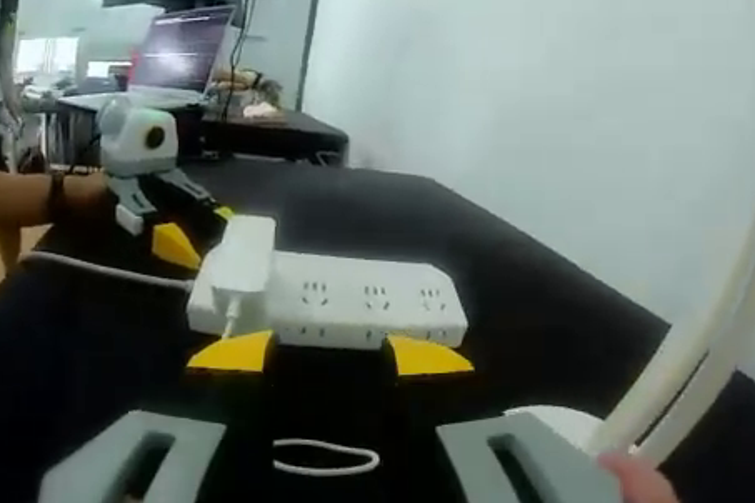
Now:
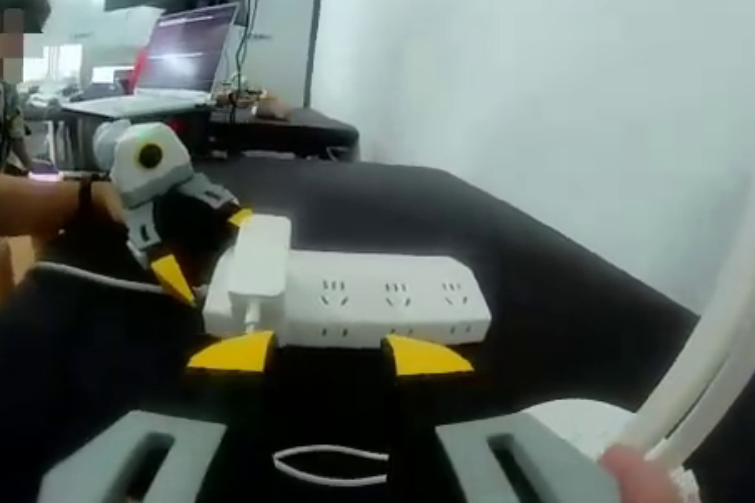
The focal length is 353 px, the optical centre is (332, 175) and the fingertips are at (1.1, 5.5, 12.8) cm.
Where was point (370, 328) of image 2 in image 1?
[348, 329]
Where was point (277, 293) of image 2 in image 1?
[258, 291]
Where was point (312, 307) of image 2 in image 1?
[293, 306]
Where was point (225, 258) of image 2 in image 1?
[212, 255]
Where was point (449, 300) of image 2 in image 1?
[426, 306]
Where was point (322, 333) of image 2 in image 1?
[301, 332]
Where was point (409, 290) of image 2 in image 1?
[388, 294]
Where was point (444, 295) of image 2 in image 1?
[422, 301]
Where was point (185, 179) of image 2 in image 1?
[167, 169]
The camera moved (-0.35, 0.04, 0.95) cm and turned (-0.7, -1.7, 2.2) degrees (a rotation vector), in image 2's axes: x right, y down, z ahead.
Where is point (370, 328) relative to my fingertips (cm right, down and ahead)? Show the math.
Match in image 1: (348, 329)
Lens distortion: small
Without the rotation = (348, 329) rotated by (0.7, 1.7, -2.2) degrees = (364, 323)
Shift in x = 364 − 370 = -6 px, too small to triangulate
Depth ≈ 21.0 cm
Right of the camera ≈ 2.5 cm
Down from the camera ≈ 9.8 cm
Offset = (right, down, depth) − fingertips = (2.5, 9.8, 21.0) − (1.1, 5.5, 12.8) = (1.4, 4.3, 8.2) cm
Between the fingers? no
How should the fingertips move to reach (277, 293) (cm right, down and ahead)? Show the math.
Match in image 1: (258, 291)
Lens distortion: small
Without the rotation = (258, 291) rotated by (0.7, 1.7, -2.2) degrees = (274, 288)
Shift in y = 288 − 293 = -5 px, too small to triangulate
Depth ≈ 16.2 cm
Right of the camera ≈ -2.6 cm
Down from the camera ≈ 5.7 cm
Offset = (right, down, depth) − fingertips = (-2.6, 5.7, 16.2) − (1.1, 5.5, 12.8) = (-3.7, 0.2, 3.4) cm
Between the fingers? no
